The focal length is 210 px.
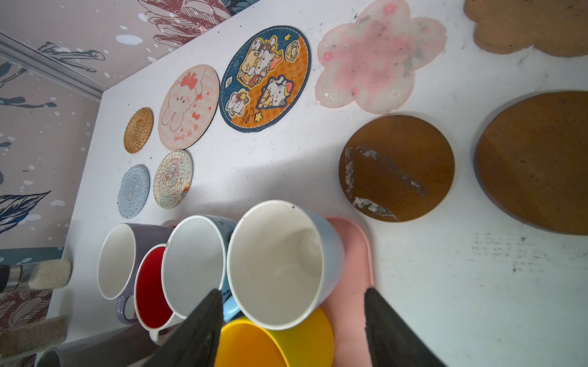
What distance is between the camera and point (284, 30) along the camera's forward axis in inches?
13.57

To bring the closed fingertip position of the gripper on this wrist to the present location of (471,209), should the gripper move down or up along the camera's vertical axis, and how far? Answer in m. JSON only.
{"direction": "up", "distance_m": 0.026}

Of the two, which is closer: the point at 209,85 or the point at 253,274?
the point at 253,274

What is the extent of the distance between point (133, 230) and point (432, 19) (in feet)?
1.436

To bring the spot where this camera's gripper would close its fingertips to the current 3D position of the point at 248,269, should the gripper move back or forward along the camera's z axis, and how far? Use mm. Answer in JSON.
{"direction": "forward", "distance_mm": 78}

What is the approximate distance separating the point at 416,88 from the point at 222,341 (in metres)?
0.303

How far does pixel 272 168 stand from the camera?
29.9 centimetres

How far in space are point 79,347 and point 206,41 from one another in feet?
1.683

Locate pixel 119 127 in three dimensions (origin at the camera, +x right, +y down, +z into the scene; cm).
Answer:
(-45.5, -13.1, 54.3)

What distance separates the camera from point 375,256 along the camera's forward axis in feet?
0.712

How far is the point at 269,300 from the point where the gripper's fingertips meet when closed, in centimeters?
8.0

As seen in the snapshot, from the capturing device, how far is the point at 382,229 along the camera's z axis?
0.722ft

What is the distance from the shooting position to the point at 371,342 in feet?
0.281

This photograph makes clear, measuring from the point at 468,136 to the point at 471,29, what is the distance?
0.377 ft

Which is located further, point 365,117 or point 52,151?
point 52,151

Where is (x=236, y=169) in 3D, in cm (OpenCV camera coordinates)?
(-8.9, -1.8, 32.9)

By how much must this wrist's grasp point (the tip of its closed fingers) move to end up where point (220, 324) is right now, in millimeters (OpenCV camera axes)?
(-33, 9, -3)

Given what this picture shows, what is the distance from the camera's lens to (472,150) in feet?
0.657

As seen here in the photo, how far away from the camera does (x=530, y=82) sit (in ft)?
0.627

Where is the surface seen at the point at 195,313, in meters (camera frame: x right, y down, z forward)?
(-0.036, 0.046, 0.077)

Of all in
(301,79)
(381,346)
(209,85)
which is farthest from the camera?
(209,85)

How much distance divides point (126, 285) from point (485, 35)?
47.0 cm

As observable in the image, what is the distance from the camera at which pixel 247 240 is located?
6.92 inches

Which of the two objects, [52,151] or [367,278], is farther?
[52,151]

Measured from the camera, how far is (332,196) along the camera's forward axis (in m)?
0.251

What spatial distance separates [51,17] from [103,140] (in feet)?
0.876

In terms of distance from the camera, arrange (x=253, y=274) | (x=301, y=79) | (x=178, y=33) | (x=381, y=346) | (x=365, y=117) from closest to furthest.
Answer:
(x=381, y=346) → (x=253, y=274) → (x=365, y=117) → (x=301, y=79) → (x=178, y=33)
